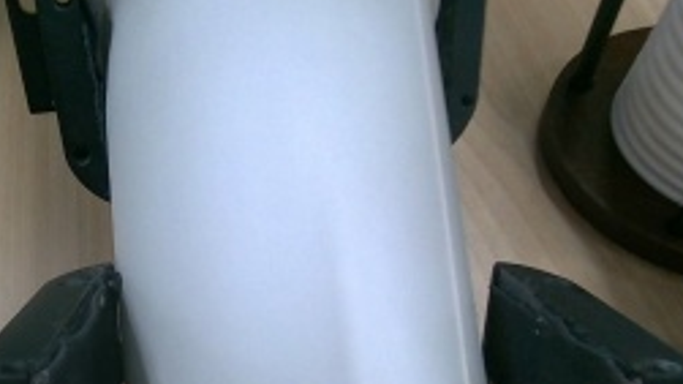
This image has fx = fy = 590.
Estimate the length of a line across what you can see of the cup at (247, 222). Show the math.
Physical size ≈ 5.0 cm
Endpoints: (115, 234), (457, 204)
Size in pixels = √((457 - 115)² + (234 - 204)²) = 343 px
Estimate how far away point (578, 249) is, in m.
0.192
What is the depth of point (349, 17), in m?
0.082
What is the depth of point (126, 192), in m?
0.088
